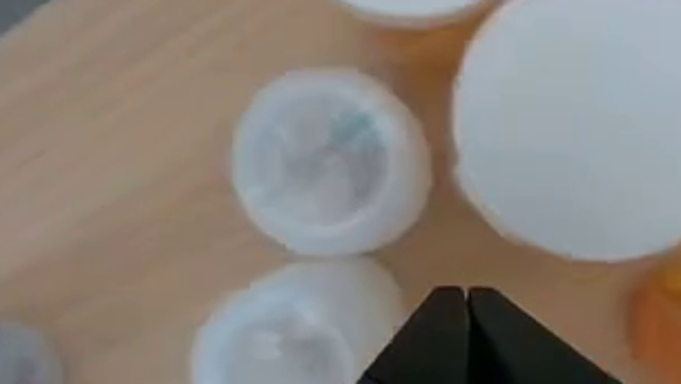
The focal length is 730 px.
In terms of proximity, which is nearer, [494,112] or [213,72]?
[494,112]

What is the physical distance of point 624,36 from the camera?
107mm

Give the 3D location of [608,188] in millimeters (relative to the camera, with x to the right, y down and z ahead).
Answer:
(41, -1, 107)

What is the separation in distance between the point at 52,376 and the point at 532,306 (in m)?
0.121

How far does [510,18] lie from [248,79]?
0.276 ft

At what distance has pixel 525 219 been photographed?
0.360 ft

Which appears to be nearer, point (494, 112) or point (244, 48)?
point (494, 112)

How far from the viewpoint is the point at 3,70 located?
0.612 feet

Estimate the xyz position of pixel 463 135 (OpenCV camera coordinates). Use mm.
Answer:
(19, -9, 112)

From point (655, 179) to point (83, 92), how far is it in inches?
5.41

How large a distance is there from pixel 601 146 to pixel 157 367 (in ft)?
0.409

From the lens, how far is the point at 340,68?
175mm

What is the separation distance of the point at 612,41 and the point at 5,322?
160 millimetres

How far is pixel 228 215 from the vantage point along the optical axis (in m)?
0.180

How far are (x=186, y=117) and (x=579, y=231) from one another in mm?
107

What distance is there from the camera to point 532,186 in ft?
0.359

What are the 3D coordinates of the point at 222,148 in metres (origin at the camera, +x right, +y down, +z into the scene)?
(-0.028, -0.011, 0.180)

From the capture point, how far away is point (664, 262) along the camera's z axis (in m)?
0.163

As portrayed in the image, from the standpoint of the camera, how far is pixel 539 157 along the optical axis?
0.358 feet

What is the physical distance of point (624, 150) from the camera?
107mm

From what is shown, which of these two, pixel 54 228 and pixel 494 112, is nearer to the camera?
pixel 494 112
